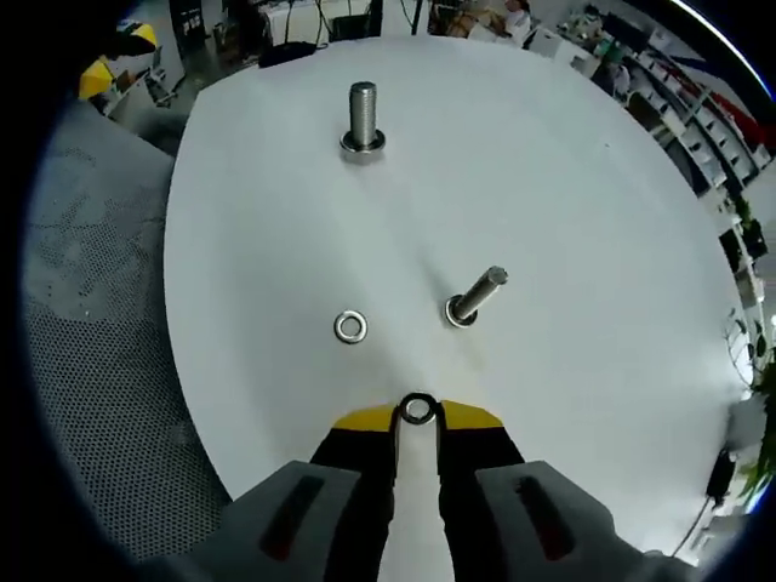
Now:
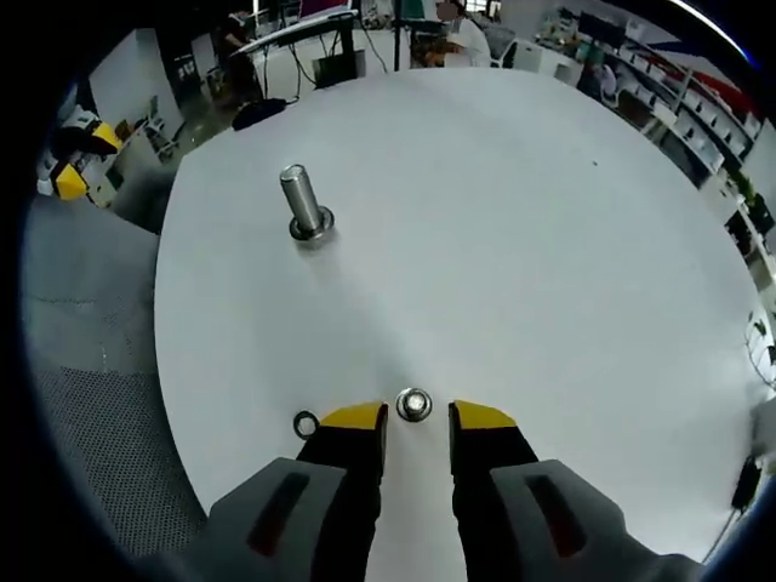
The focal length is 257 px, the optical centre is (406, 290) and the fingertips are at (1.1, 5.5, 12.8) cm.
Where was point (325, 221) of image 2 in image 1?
[377, 141]
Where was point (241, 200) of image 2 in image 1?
[278, 122]
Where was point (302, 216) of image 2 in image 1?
[358, 130]
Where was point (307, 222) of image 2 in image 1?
[361, 137]
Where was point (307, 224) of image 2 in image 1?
[360, 139]
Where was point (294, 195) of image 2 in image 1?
[357, 109]
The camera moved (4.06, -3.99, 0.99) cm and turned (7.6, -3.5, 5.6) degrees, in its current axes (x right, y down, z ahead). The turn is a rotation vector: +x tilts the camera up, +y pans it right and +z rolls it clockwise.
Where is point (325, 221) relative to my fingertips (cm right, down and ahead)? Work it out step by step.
In image 1: (377, 141)
Lens distortion: significant, but it mostly cancels in the depth
Corrected for the turn = (377, 141) rotated by (-7.6, 3.5, -5.6) degrees = (382, 187)
Parallax in x = 382 − 325 = 57 px
Pixels from centre = 382 − 406 = -24 px
Depth = (focal length × move right − pixels from centre × move ahead) / parallax = (257 × 4.06 − (-24) × 0.99) / 57 = (1043.42 − (-23.76)) / 57 = 1067.18 / 57 = 18.7 cm
Right of the camera ≈ -6.3 cm
Down from the camera ≈ -5.4 cm
From the fingertips = (right, down, depth) − fingertips = (-6.3, -5.4, 18.7) − (1.1, 5.5, 12.8) = (-7.4, -10.9, 5.9) cm
Between the fingers? no
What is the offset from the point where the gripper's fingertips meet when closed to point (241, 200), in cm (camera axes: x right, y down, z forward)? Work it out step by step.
In image 1: (278, 122)
Lens distortion: significant, but it mostly cancels in the depth
Corrected for the turn = (278, 122) rotated by (-7.6, 3.5, -5.6) degrees = (292, 182)
Parallax in x = 292 − 241 = 51 px
Pixels from centre = 292 − 406 = -114 px
Depth = (focal length × move right − pixels from centre × move ahead) / parallax = (257 × 4.06 − (-114) × 0.99) / 51 = (1043.42 − (-112.86)) / 51 = 1156.28 / 51 = 22.7 cm
Right of the camera ≈ -18.2 cm
Down from the camera ≈ -9.9 cm
From the fingertips = (right, down, depth) − fingertips = (-18.2, -9.9, 22.7) − (1.1, 5.5, 12.8) = (-19.3, -15.4, 9.9) cm
Between the fingers? no
